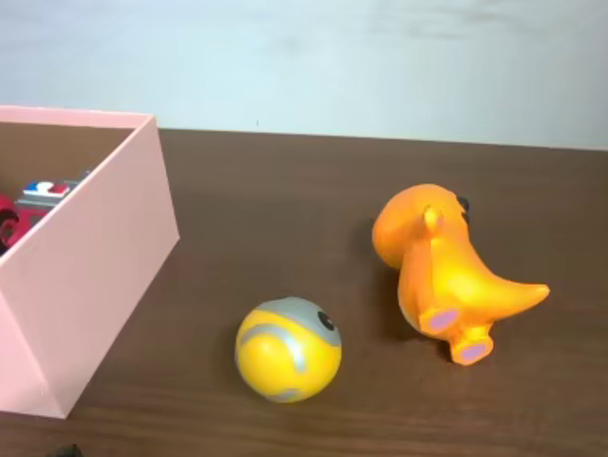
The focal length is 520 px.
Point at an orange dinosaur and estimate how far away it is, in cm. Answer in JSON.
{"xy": [449, 272], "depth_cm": 29.6}
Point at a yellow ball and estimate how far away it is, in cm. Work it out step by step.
Location: (289, 350)
Edges: (239, 366), (338, 332)
Apparent size = sqrt((338 - 239)^2 + (366 - 332)^2) = 105 px
True size: about 5.5 cm
Distance = focal length * true size / apparent size = 520 * 5.5 / 105 = 27.2 cm
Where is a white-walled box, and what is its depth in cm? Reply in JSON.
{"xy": [74, 272], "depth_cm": 28.1}
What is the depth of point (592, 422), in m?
0.290
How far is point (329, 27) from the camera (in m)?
0.531
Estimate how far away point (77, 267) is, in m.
0.284
